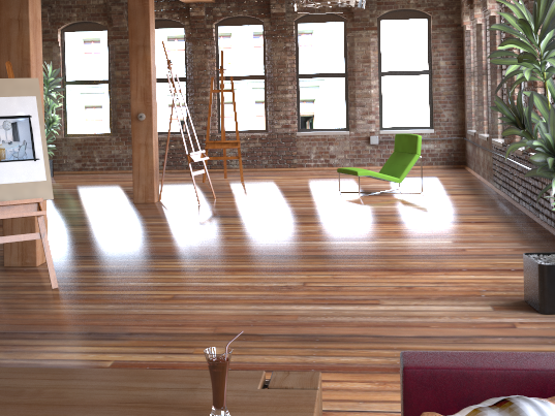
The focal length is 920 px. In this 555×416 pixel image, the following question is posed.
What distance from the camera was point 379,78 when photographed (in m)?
16.4

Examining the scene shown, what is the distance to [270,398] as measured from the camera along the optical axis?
2.59 m

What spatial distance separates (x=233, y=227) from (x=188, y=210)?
1668 millimetres

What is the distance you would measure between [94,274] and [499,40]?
7.56m

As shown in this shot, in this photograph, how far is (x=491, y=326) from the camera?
5.50 m

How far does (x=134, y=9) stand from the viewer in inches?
460

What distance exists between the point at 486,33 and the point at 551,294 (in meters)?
9.07

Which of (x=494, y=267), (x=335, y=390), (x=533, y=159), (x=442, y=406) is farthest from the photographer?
(x=494, y=267)

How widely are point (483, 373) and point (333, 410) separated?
1.54 metres

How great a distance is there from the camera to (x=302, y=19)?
53.9 feet

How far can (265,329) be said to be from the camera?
5513 mm

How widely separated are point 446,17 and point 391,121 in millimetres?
2091

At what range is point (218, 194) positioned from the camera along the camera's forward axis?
42.2ft

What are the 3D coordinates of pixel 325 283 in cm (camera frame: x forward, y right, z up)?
(679, 34, -54)

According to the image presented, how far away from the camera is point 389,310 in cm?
594

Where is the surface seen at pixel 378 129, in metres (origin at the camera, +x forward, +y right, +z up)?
(16.48, 1.82, 1.42)

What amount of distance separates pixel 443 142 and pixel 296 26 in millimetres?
3371

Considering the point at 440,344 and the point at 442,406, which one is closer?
the point at 442,406

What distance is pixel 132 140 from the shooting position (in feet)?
39.1

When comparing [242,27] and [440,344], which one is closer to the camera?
[440,344]

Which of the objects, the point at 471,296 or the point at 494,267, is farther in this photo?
the point at 494,267

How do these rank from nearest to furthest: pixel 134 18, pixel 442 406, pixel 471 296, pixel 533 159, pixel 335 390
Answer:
pixel 442 406
pixel 335 390
pixel 533 159
pixel 471 296
pixel 134 18

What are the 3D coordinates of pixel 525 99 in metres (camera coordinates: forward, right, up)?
(10.10, 2.72, 1.20)
